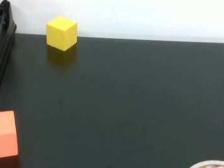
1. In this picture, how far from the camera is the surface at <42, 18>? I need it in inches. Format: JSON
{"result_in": 26.5}
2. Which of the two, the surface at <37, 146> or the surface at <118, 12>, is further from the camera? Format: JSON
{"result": "surface at <118, 12>"}
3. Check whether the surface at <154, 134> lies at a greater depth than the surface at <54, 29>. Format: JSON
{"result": false}
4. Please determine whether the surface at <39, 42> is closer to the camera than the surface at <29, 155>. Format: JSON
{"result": false}
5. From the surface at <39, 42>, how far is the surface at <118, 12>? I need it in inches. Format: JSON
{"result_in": 5.8}
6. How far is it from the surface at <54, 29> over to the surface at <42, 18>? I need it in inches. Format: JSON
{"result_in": 2.8}
